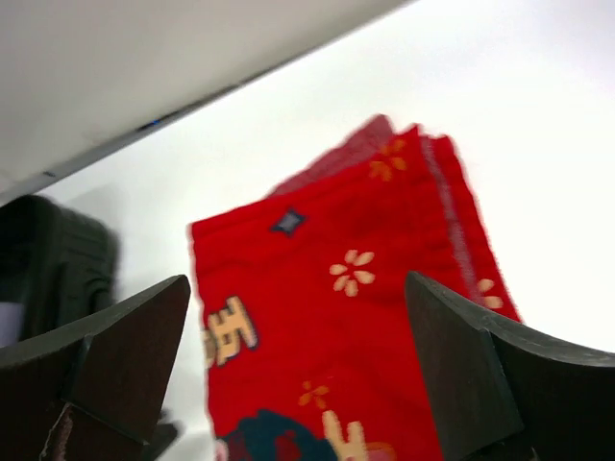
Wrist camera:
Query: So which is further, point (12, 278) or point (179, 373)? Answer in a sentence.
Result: That's point (12, 278).
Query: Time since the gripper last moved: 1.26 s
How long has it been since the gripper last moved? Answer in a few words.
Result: 1.26 s
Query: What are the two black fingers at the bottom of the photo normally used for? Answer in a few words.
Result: gripping and picking up objects
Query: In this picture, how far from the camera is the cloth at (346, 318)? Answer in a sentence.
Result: I'd say 30.6 centimetres.
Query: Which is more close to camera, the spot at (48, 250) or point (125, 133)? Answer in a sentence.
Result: The nearer one is the spot at (48, 250).
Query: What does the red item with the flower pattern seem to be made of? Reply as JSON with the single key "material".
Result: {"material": "fabric"}
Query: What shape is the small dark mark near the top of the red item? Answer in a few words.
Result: a diamond
